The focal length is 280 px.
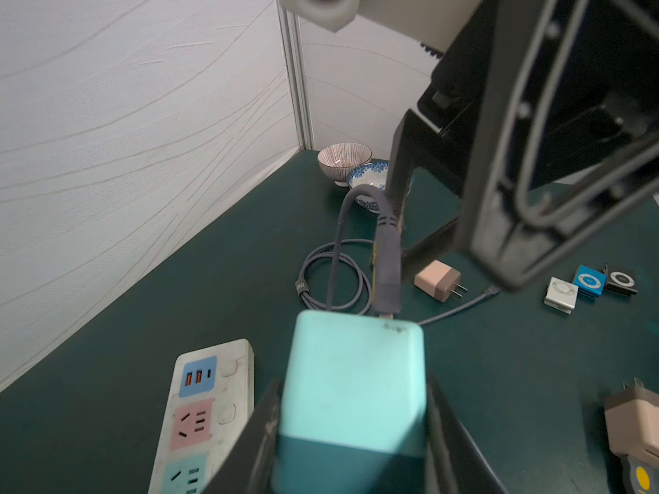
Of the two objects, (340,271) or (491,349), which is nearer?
(491,349)

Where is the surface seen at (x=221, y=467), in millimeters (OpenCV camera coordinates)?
(-24, 45, 63)

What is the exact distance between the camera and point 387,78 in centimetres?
60.5

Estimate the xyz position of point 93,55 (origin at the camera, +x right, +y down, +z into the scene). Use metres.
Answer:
(-0.298, -0.227, 0.347)

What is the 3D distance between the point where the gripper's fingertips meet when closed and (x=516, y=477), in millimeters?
242

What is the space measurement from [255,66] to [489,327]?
62.4 cm

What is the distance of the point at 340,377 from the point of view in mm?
80

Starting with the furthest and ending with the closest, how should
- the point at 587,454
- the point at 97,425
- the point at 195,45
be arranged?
the point at 195,45
the point at 97,425
the point at 587,454

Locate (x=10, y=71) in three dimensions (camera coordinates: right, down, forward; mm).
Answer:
(-337, -174, 292)

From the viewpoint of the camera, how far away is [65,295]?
0.383 meters

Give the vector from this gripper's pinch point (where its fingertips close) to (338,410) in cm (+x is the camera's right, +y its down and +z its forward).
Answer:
(0.1, -0.6, -2.0)

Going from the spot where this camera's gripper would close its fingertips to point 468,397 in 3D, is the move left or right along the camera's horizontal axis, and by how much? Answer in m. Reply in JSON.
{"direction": "right", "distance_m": 0.136}

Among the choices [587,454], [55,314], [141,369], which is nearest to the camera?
[587,454]

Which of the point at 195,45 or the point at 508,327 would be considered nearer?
the point at 508,327

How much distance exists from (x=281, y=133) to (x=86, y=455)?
640 mm

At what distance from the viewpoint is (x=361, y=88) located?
645mm

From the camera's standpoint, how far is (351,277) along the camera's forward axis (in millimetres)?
407

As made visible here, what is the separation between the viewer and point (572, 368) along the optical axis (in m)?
0.286

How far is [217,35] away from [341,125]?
1.094 feet

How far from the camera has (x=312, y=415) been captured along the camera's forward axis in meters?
0.077

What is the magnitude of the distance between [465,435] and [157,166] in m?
0.521

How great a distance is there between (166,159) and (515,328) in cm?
55.6

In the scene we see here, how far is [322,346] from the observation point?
8.4cm

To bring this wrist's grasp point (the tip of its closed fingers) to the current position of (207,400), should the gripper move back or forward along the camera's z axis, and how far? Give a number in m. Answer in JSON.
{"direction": "forward", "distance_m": 0.178}

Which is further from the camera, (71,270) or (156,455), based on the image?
(71,270)

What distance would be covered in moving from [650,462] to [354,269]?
31.9 cm

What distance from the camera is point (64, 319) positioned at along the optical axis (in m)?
0.387
